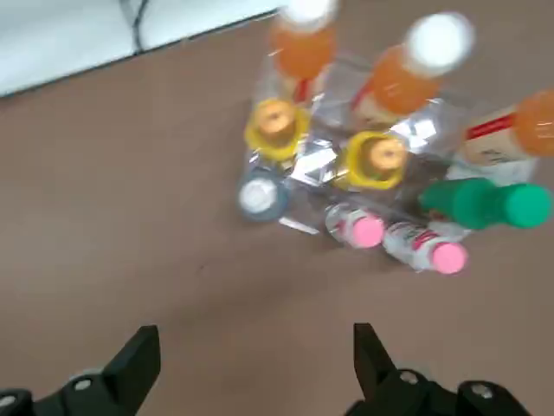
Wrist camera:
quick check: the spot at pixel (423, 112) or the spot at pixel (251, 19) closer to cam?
The spot at pixel (423, 112)

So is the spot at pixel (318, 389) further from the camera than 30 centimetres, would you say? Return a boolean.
True

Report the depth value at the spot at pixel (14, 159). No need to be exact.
Approximately 65 centimetres

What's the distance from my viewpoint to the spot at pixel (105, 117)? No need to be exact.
Approximately 64 centimetres

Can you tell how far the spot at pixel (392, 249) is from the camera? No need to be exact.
Approximately 57 centimetres

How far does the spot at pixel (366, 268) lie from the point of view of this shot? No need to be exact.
Approximately 62 centimetres

